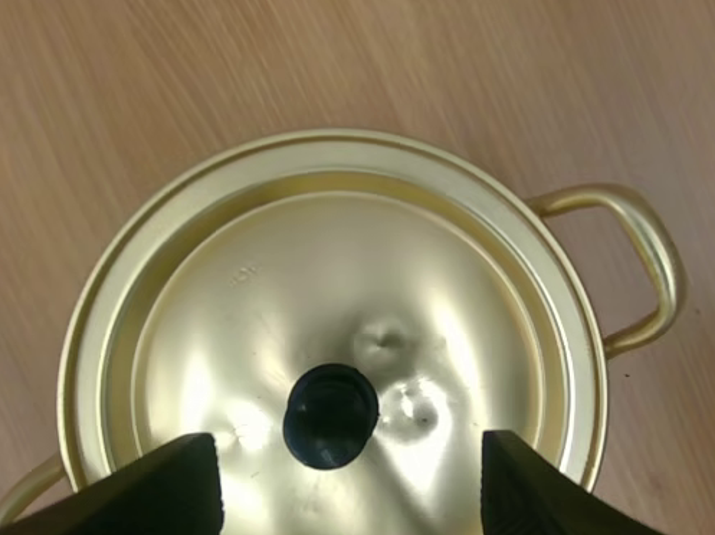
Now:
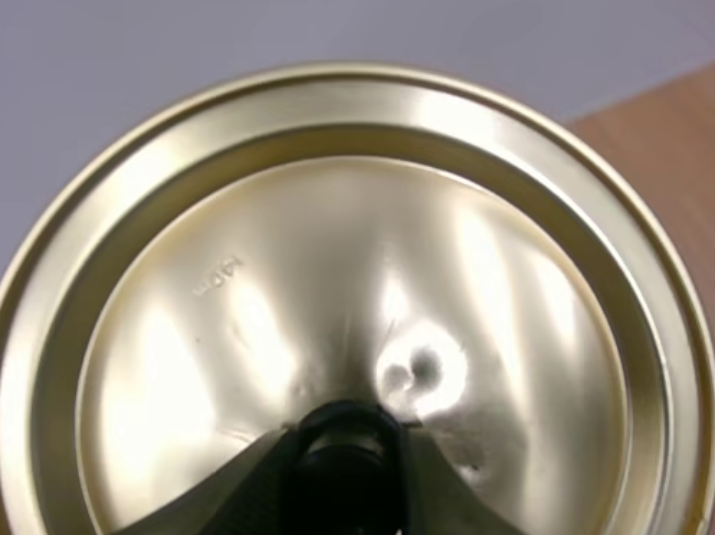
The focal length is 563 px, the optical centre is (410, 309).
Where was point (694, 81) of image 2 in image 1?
out of view
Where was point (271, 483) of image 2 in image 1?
on the gripper
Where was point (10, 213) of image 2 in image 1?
out of view
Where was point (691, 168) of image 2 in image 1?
out of view
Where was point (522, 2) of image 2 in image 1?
out of view
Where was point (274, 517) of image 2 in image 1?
on the gripper
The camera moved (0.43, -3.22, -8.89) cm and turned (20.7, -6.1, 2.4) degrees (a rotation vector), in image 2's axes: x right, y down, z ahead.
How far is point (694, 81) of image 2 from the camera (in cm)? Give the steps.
In image 1: out of view, so can't triangulate
Estimated depth ≈ 40.5 cm
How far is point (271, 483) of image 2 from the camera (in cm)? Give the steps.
In image 1: it moves with the camera, so can't triangulate
Estimated depth ≈ 10.3 cm
